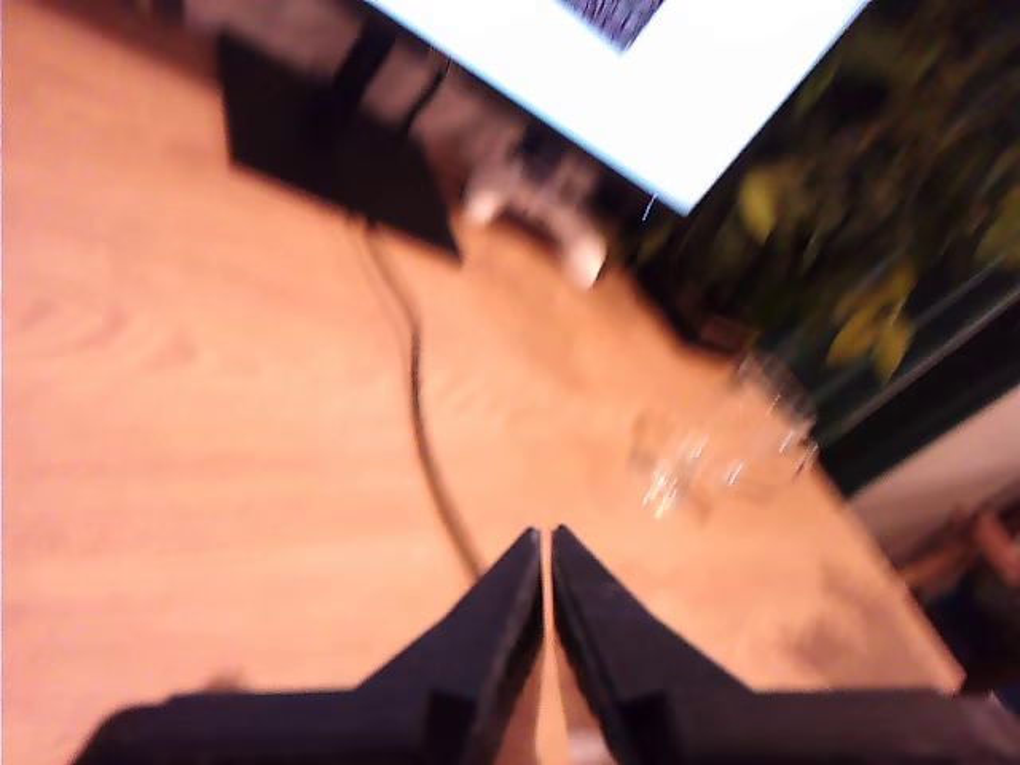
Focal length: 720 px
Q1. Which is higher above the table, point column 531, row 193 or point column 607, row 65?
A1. Point column 607, row 65

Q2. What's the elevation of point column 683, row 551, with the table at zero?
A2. 0 millimetres

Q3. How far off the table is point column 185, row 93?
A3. 0 millimetres

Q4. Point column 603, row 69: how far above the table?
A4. 165 millimetres

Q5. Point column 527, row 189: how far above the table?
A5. 37 millimetres

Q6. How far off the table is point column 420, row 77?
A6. 45 millimetres

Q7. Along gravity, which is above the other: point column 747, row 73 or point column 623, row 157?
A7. Point column 747, row 73

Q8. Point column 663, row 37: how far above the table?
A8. 206 millimetres

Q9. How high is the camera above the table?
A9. 240 millimetres

